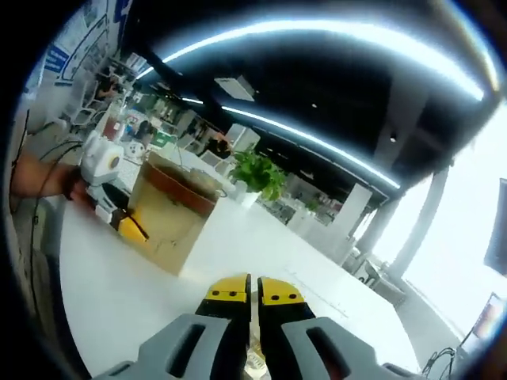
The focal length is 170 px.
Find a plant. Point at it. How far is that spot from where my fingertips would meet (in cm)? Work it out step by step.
Where the fingertips would meet: pixel (274, 263), depth ≈ 12.8 cm
Plant: pixel (254, 169), depth ≈ 88.4 cm
Forward = object depth - fingertip depth = 88.4 - 12.8 = 75.6 cm
Right of the fingertips ≈ -4.1 cm
Down from the fingertips ≈ -18.8 cm
Straight-line distance = √(forward² + right² + down²) = √(75.6² + (-4.1)² + (-18.8)²) = 78.0 cm
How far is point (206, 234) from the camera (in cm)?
43.9
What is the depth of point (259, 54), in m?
2.205
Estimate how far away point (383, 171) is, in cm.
333.2
